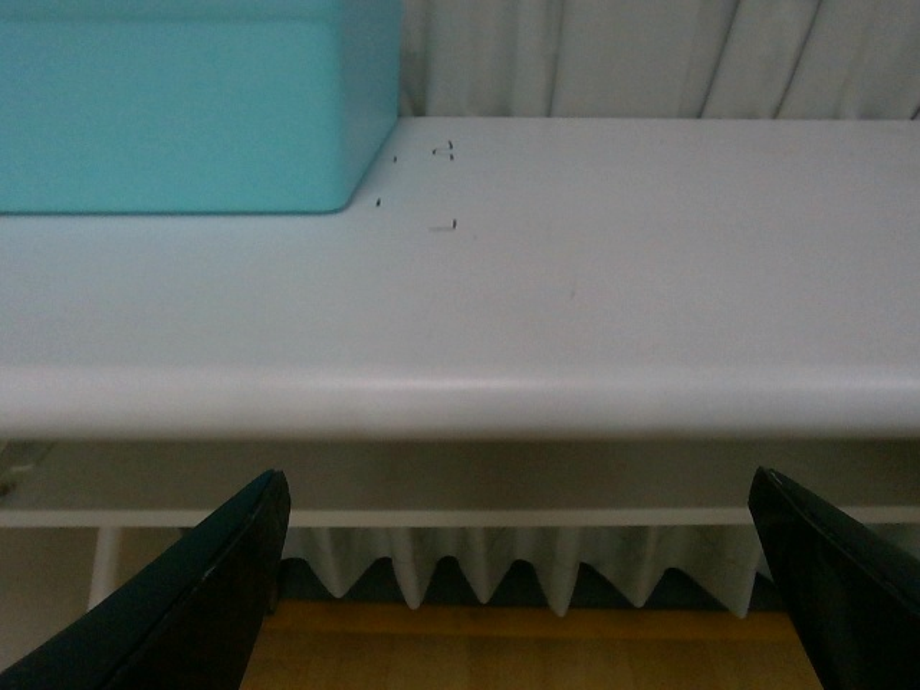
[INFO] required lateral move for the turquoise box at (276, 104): Left.
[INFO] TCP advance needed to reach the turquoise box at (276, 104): 26 centimeters.
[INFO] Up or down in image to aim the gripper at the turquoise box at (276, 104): Up.
